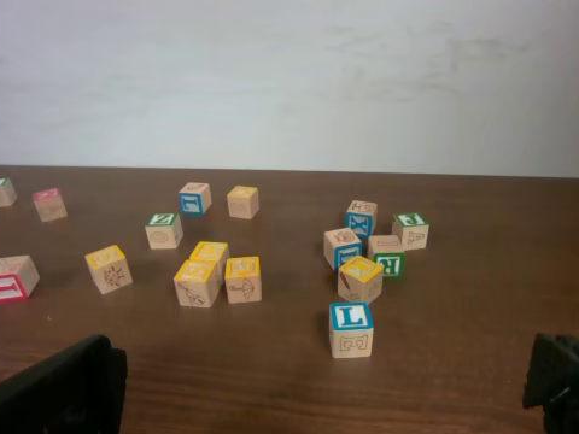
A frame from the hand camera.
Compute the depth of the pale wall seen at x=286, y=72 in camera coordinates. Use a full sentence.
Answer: The camera is separated from the pale wall seen at x=286, y=72 by 573 mm.
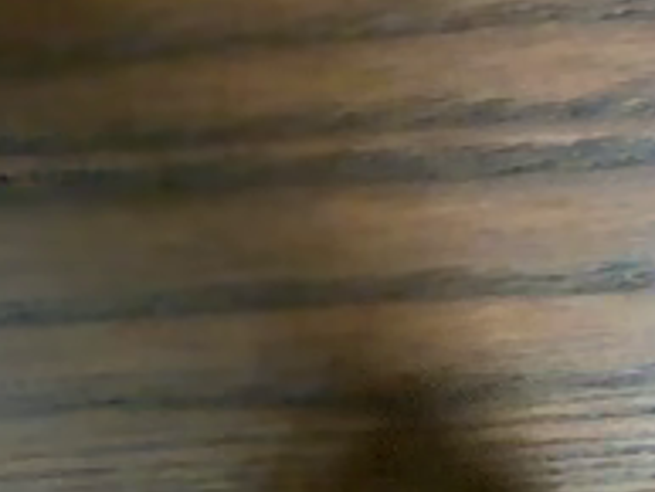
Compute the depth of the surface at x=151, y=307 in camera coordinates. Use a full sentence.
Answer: The camera is separated from the surface at x=151, y=307 by 90 mm.
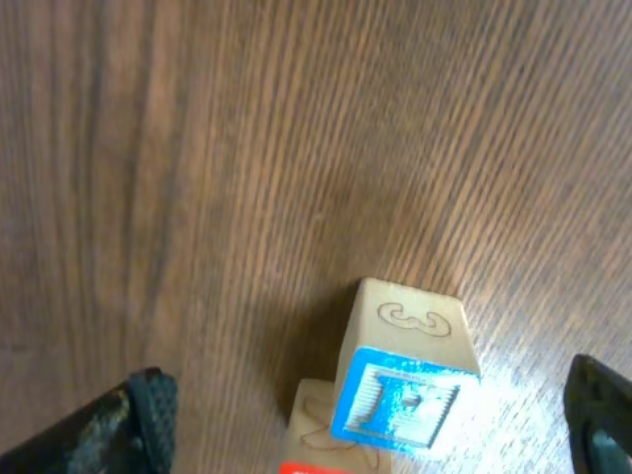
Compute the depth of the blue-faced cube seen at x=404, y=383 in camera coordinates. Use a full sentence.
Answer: The camera is separated from the blue-faced cube seen at x=404, y=383 by 95 mm.
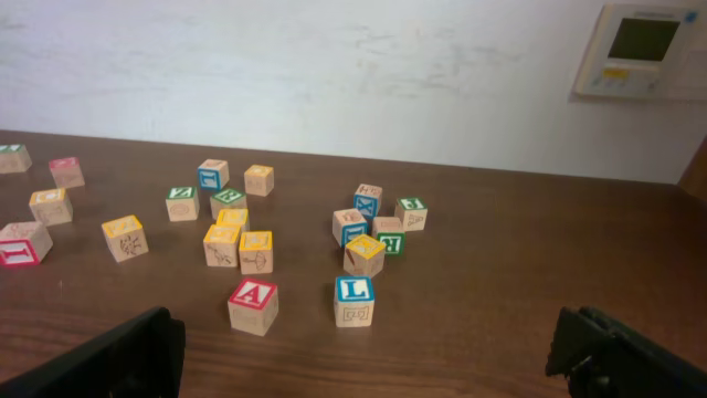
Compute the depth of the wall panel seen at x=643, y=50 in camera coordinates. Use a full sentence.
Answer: The camera is separated from the wall panel seen at x=643, y=50 by 543 mm.
